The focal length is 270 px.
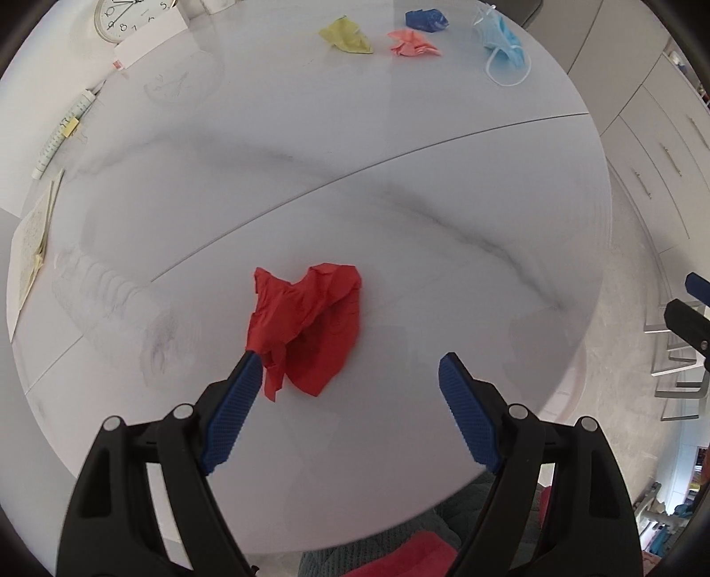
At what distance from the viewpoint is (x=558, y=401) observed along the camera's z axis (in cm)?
14.0

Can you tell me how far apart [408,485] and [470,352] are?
3.76 inches

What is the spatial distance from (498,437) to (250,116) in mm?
287

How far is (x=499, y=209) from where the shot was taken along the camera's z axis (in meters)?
0.171

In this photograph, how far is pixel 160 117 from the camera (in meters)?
0.229

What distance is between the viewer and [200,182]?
196 millimetres

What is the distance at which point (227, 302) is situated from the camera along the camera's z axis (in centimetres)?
17.2

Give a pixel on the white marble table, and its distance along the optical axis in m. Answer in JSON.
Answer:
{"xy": [399, 231], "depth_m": 0.172}

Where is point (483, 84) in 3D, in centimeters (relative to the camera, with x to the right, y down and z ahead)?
(14.1, -21.6, 20.1)

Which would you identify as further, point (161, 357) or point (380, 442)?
point (161, 357)

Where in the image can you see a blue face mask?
[501, 40]

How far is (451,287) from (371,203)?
0.077 m

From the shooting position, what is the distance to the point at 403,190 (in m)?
0.178

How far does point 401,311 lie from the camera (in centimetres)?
16.2

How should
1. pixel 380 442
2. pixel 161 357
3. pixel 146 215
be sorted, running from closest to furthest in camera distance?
1. pixel 380 442
2. pixel 161 357
3. pixel 146 215

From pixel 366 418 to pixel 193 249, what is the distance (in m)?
0.172

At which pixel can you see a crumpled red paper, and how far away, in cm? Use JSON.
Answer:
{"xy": [306, 323], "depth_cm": 13.8}

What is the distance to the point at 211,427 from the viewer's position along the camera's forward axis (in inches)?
2.57

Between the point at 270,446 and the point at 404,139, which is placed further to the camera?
the point at 404,139

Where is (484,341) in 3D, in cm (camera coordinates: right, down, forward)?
(8.5, 3.3, 15.4)
